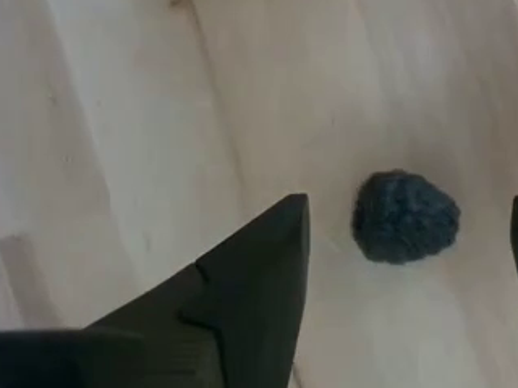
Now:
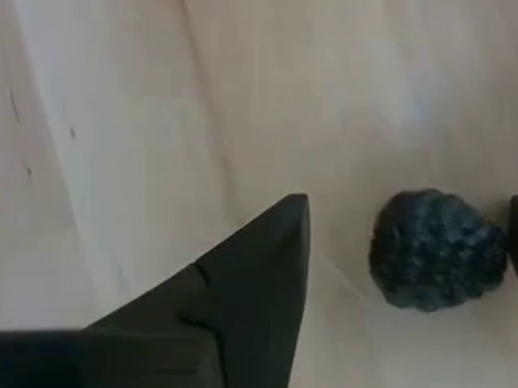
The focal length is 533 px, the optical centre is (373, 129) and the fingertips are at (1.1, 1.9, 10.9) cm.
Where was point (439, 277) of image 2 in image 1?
[405, 238]
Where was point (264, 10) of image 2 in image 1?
[265, 28]
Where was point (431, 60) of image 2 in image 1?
[400, 66]
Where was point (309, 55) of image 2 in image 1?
[303, 65]
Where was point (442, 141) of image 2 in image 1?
[408, 131]
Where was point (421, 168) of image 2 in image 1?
[391, 152]
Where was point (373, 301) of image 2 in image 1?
[354, 258]
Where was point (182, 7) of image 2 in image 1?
[196, 25]
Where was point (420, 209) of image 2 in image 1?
[389, 186]
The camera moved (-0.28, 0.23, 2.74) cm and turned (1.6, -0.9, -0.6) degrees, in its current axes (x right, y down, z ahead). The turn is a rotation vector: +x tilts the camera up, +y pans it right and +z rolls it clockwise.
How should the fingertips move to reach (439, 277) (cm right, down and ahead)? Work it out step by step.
In image 1: (405, 238)
Lens distortion: small
With the camera's turn undone = (405, 238) rotated by (-1.6, 0.9, 0.6) degrees = (412, 254)
Disparity in x = 412 - 439 = -27 px
Pixels from centre = 412 - 373 = 39 px
Depth = (focal length * move right - pixels from centre * move ahead) / disparity = (533 * (-0.28) - 39 * 2.74) / (-27) = (-149.24 - 106.86) / (-27) = -256.1 / (-27) = 9.5 cm
Right of the camera = (x - centre x) * depth / focal length = (439 - 373) * 9.5 / 533 = 1.2 cm
Down from the camera = (y - centre y) * depth / focal length = (277 - 129) * 9.5 / 533 = 2.6 cm
From the fingertips = (right, down, depth) - fingertips = (1.2, 2.6, 9.5) - (1.1, 1.9, 10.9) = (0.1, 0.7, -1.4) cm
Between the fingers? yes
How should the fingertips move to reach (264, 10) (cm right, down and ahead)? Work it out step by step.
In image 1: (265, 28)
Lens distortion: small
With the camera's turn undone = (265, 28) rotated by (-1.6, 0.9, 0.6) degrees = (275, 43)
Disparity in y = 43 - 10 = 33 px
Pixels from centre = 43 - 129 = -86 px
Depth = (focal length * move down - pixels from centre * move ahead) / disparity = (533 * 0.23 - (-86) * 2.74) / 33 = (122.59 - (-235.64)) / 33 = 358.23 / 33 = 10.9 cm
Right of the camera = (x - centre x) * depth / focal length = (264 - 373) * 10.9 / 533 = -2.2 cm
Down from the camera = (y - centre y) * depth / focal length = (10 - 129) * 10.9 / 533 = -2.4 cm
From the fingertips = (right, down, depth) - fingertips = (-2.2, -2.4, 10.9) - (1.1, 1.9, 10.9) = (-3.3, -4.3, 0.0) cm
Between the fingers? no
